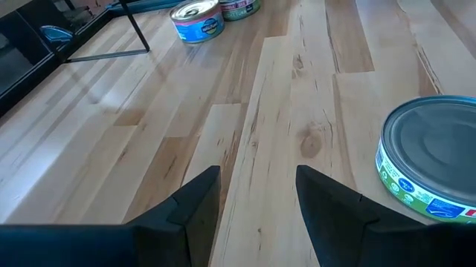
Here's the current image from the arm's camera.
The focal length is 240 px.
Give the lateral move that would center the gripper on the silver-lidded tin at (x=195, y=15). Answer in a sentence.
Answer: To be in line with the silver-lidded tin at (x=195, y=15), the fingertips should slide 7.8 cm left.
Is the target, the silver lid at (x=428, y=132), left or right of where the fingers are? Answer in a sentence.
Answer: To center on the silver lid at (x=428, y=132), the arm must translate right.
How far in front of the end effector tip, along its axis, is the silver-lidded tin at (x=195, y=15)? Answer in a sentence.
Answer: The gripper's remaining advance to be level with the silver-lidded tin at (x=195, y=15) is 31.1 cm.
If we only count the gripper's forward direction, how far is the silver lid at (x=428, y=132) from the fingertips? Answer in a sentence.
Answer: The forward offset of the silver lid at (x=428, y=132) from the gripper's fingertips along the gripper's axis is 5.3 cm.
